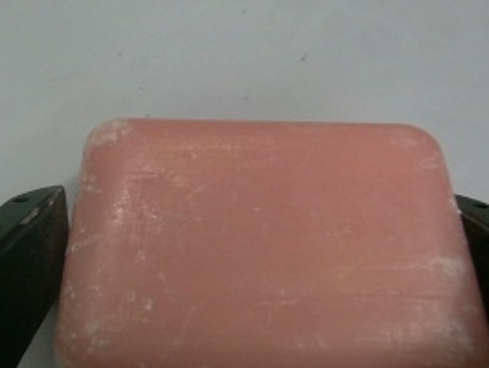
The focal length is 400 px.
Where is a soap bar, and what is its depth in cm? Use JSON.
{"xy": [267, 258], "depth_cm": 6.5}
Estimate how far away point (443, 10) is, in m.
0.135
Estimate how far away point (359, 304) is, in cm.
6.2
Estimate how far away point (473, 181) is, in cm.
10.9
